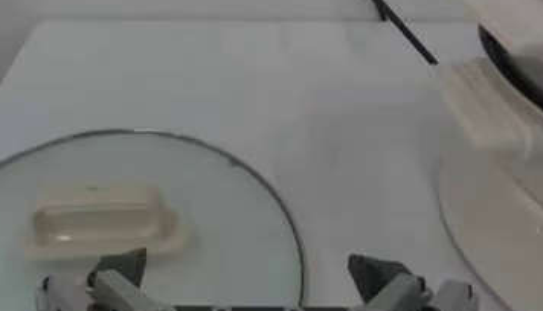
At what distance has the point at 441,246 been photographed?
0.400 metres

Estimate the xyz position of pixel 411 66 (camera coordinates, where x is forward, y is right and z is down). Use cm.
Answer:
(59.7, 16.0, -10.4)

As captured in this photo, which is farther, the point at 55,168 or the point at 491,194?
the point at 55,168

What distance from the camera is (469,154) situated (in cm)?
37.9

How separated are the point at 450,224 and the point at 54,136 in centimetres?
35.1

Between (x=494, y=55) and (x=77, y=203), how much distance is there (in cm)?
28.1

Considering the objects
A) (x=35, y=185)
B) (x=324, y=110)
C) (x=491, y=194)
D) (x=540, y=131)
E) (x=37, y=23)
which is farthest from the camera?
(x=37, y=23)

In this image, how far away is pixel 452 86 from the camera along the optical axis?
33.3 centimetres

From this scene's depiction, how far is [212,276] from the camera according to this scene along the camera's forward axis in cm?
35.3

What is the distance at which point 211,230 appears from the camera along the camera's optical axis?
1.255 feet

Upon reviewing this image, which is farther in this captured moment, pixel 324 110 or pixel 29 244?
pixel 324 110

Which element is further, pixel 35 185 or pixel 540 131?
pixel 35 185

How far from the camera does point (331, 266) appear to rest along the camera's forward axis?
1.236 feet

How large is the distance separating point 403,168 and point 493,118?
163mm

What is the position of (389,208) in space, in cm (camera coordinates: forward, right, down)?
(42.6, 9.6, 4.3)

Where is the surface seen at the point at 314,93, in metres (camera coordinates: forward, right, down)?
(0.538, 0.045, -0.066)

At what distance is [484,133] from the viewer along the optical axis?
295mm

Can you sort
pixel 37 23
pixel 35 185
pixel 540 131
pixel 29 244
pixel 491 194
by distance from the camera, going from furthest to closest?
1. pixel 37 23
2. pixel 35 185
3. pixel 491 194
4. pixel 29 244
5. pixel 540 131

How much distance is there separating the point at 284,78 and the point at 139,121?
170 millimetres

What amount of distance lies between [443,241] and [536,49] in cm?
19.5

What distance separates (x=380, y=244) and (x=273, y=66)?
259mm

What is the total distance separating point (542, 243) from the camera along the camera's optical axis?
0.318 m

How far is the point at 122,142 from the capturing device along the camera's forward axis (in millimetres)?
443
